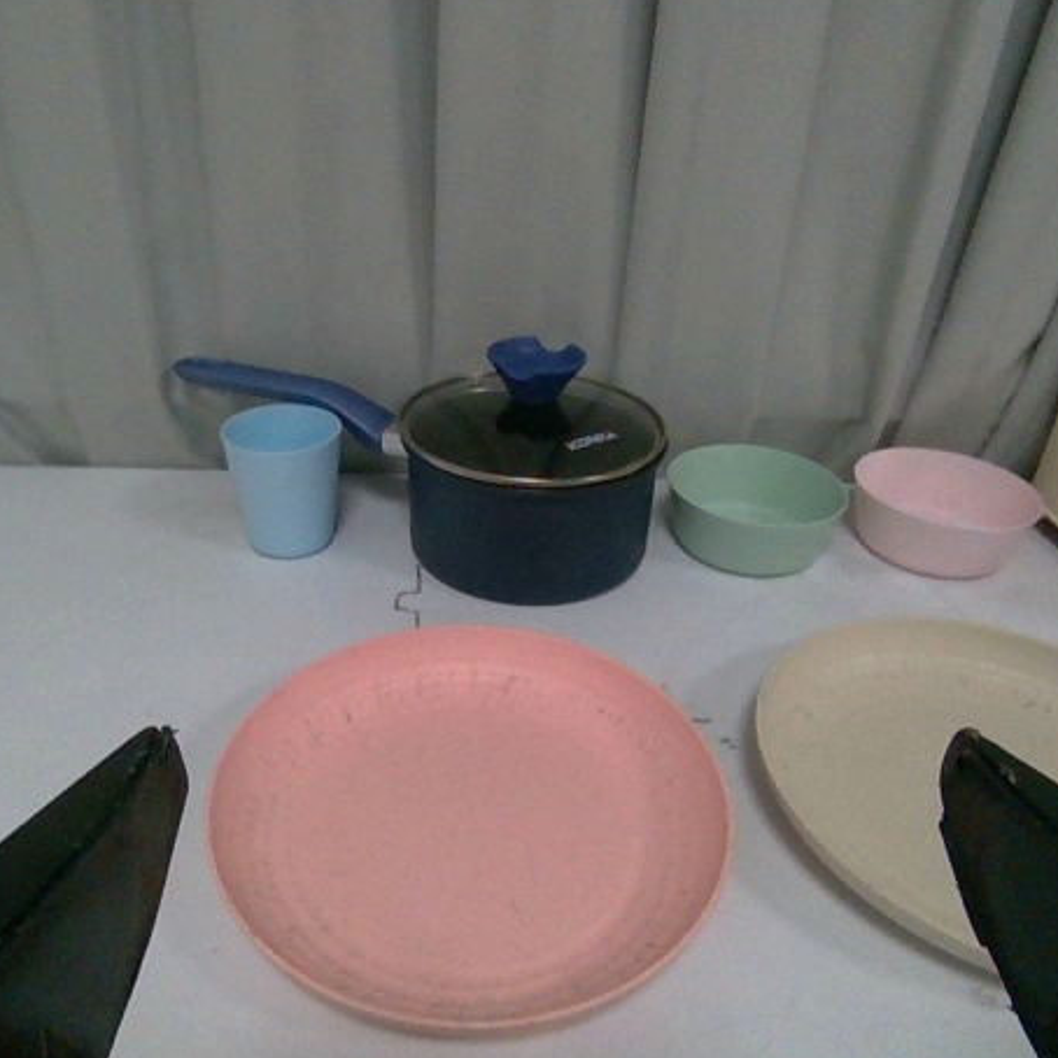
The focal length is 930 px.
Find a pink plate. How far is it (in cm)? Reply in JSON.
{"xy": [471, 814], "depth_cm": 43.0}
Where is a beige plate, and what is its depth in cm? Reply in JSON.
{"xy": [891, 749], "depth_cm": 46.0}
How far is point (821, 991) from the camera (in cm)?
35.8
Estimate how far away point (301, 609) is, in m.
0.574
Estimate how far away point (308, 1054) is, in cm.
33.6
